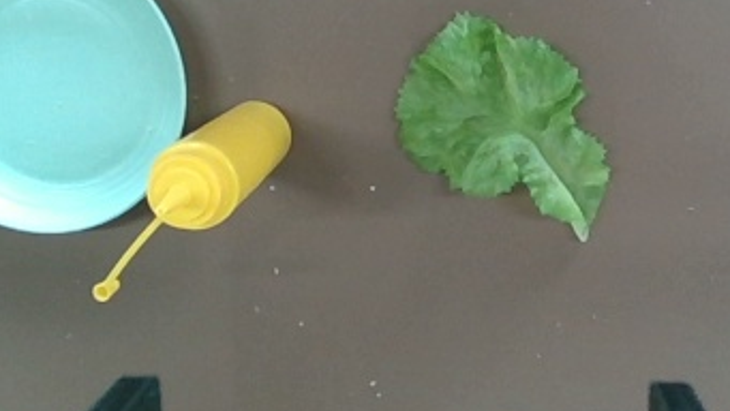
If someone meant to list the bottle at (208,172) and the lettuce leaf from right to left but mistakenly went left to right, which would they name first, the bottle at (208,172) or the lettuce leaf?
the bottle
After a left-right flip of the image, is the lettuce leaf to the left or right of the bottle at (208,172)?
left
To push the plate at (37,80) off the nearer of the photo's left and right edges, which side of it do I poke, left or right?
right
